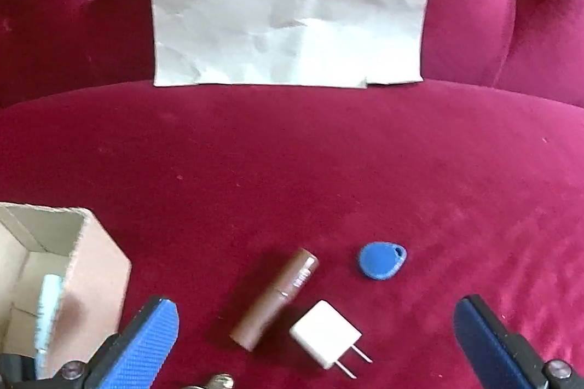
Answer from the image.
To group a napkin with the box located at <94, 275>, which side of the photo, right or left, should it be placed on?
Left
Suppose the blue key fob gets flicked horizontally so it leaves the picture as soon as possible. Does it go left or right?
Right
If the camera panned right, would the blue key fob's distance from the centre of the view grow?
No
